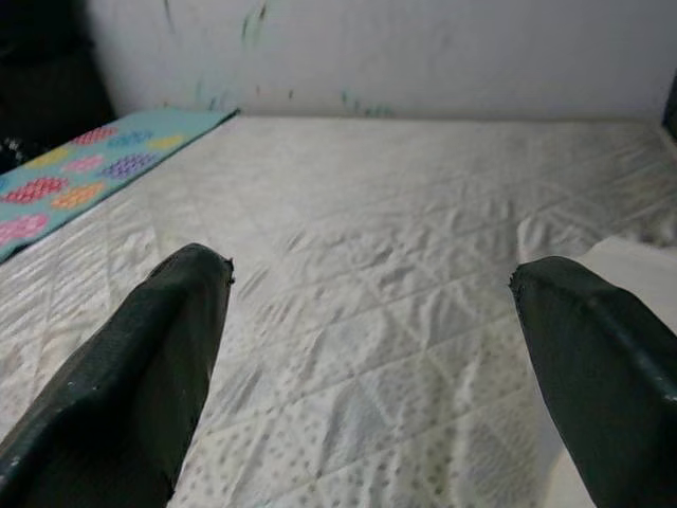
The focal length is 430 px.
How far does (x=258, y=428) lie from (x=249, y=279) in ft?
0.907

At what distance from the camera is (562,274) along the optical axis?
0.288 feet

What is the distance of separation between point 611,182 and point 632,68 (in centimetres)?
37.0

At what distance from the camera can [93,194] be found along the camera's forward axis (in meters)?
1.046

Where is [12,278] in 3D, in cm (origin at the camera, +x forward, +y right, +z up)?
(79.1, -61.1, -5.5)

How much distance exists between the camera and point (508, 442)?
45.1 cm

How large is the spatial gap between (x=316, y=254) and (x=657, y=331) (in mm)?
690

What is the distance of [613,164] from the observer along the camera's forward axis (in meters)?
0.895

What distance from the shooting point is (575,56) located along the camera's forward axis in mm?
1040

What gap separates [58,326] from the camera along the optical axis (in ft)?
2.190

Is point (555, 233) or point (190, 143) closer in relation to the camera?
point (555, 233)

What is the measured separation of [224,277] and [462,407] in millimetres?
456

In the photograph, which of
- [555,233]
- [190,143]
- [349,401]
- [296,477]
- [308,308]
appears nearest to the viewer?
[296,477]

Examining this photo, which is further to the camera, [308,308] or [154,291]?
[308,308]

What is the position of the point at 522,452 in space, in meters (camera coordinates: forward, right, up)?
(0.442, 0.184, -0.208)

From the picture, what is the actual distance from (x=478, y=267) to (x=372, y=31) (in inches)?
32.21

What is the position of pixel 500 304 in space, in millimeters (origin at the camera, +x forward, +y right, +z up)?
(613, 225, -78)

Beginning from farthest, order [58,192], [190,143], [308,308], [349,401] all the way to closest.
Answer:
[190,143]
[58,192]
[308,308]
[349,401]

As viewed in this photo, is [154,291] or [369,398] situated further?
[369,398]

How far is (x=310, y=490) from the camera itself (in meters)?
0.425

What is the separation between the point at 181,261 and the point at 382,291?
1.909 feet

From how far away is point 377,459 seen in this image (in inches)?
17.51

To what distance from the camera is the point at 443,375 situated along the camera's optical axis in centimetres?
52.5
